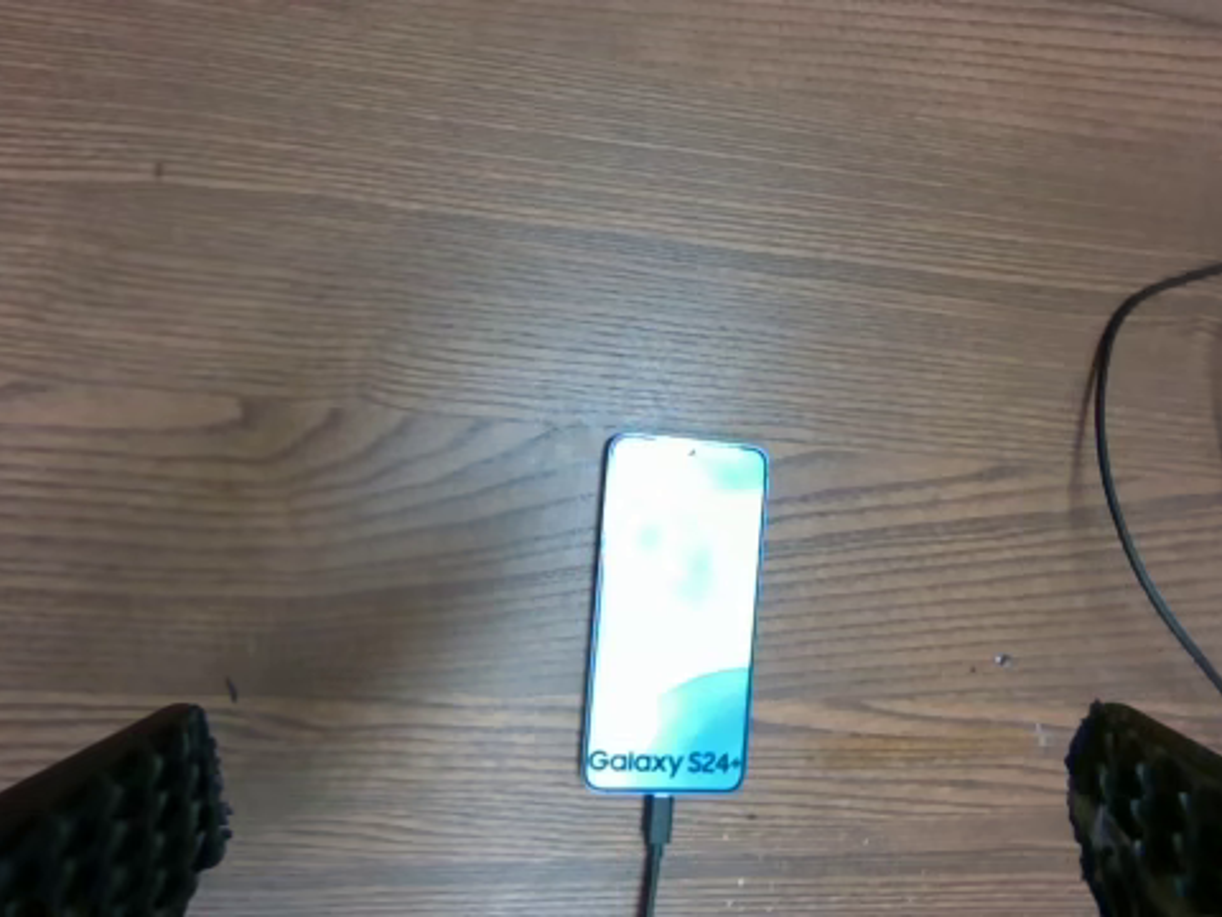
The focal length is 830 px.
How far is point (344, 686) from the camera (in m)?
0.35
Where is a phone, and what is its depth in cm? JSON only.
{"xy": [686, 485], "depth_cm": 37.4}
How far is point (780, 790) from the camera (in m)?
0.39
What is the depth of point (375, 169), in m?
0.36
